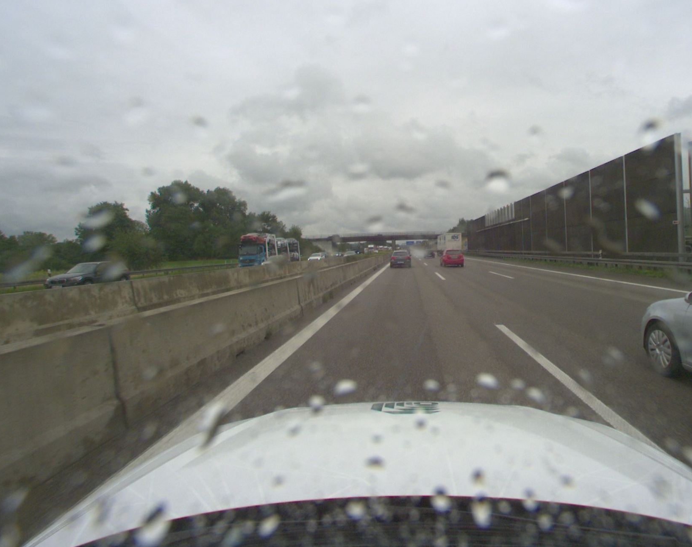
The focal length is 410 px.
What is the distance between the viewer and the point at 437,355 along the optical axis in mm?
5726

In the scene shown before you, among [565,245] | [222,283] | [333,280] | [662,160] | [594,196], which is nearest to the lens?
[333,280]

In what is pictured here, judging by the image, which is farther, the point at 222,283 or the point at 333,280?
the point at 222,283

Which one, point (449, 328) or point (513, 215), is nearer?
point (449, 328)

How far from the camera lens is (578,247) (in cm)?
3132

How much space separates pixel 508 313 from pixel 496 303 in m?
1.70

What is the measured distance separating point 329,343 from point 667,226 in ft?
72.2

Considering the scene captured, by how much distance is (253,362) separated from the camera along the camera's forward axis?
5.92 m

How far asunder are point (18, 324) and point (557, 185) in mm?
38100

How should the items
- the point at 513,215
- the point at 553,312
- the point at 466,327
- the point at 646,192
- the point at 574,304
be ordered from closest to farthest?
the point at 466,327
the point at 553,312
the point at 574,304
the point at 646,192
the point at 513,215

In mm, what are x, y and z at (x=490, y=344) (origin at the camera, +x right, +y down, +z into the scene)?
(2280, 1089, 6254)

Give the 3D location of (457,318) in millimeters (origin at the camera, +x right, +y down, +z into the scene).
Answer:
(2428, 961, 8697)

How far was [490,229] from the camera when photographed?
6524 cm

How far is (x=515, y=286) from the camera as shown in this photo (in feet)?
49.6

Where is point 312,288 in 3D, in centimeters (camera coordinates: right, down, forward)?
(-81, 39, 1133)

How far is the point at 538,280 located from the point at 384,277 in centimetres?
803

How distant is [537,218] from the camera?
135ft

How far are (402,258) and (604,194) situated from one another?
15247 mm

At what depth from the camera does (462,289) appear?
47.4 feet

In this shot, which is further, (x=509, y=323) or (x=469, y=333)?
(x=509, y=323)

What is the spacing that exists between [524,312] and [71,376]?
8.26m

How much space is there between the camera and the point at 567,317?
830cm

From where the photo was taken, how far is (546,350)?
5723 millimetres
